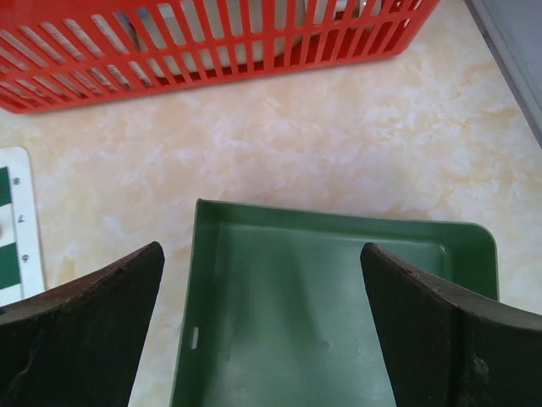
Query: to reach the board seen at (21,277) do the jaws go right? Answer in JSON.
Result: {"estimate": false}
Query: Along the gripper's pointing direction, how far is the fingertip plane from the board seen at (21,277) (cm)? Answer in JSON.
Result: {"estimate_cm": 5.3}
